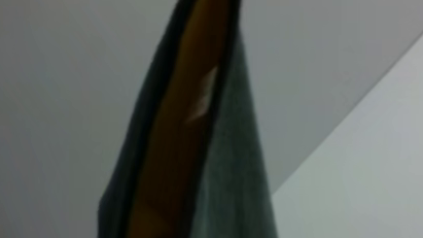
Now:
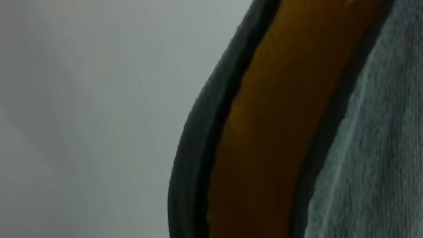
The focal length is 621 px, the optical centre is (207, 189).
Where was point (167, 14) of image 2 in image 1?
[49, 71]
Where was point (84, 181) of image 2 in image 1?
out of view
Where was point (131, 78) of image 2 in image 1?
[20, 134]
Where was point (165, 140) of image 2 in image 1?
[60, 189]
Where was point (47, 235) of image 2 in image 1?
out of view
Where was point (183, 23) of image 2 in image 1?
[66, 78]
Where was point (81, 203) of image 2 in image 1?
out of view
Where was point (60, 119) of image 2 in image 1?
out of view
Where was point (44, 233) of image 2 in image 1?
out of view
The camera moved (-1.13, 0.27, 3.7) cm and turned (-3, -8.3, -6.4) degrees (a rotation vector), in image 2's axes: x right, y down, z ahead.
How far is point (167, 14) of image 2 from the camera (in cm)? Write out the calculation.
In image 1: (49, 71)
Lens distortion: small
With the camera's turn undone = (49, 71) rotated by (3, 8.3, 6.4) degrees = (156, 28)
Shift in y = 28 - 14 = 14 px
Pixels from centre = 28 - 189 = -161 px
Depth = (focal length * move down - pixels from centre * move ahead) / shift = (621 * 0.27 - (-161) * 3.7) / 14 = (167.67 - (-595.7)) / 14 = 763.37 / 14 = 54.5 cm
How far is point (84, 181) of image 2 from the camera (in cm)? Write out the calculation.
In image 1: out of view, so can't triangulate
Depth ~ 58.8 cm
